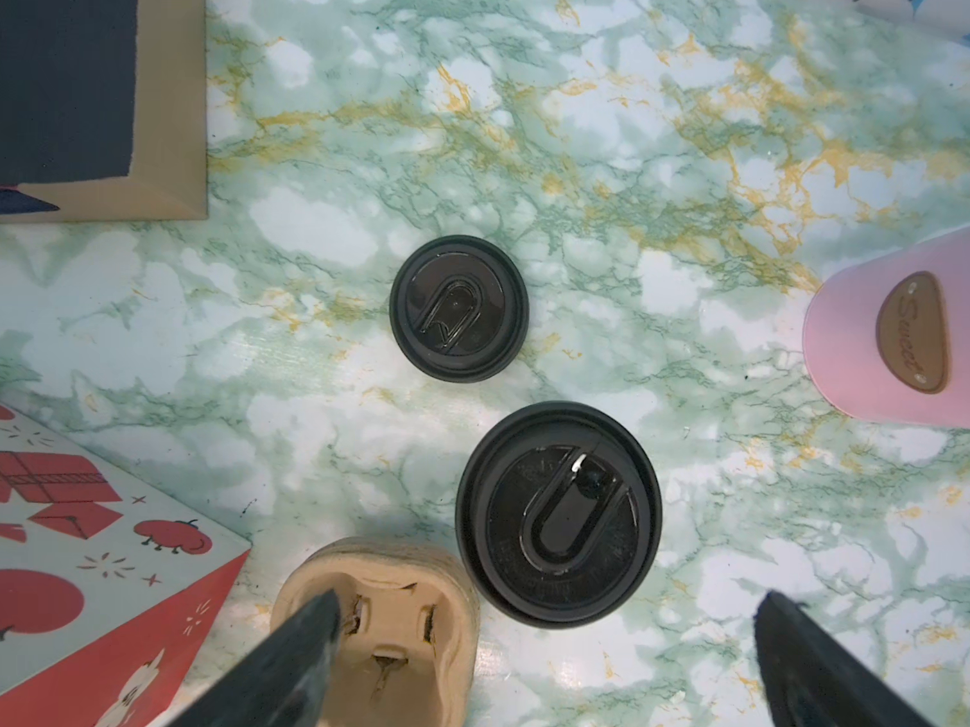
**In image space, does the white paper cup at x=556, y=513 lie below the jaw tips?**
No.

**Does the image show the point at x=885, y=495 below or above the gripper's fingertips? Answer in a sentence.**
The point at x=885, y=495 appears above the gripper's fingertips in the image.

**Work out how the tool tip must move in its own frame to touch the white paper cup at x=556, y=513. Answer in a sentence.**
The gripper should go 0.8 cm right, 3.4 cm down and 6.7 cm forward.

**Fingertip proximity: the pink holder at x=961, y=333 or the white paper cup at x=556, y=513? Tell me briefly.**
closer: the white paper cup

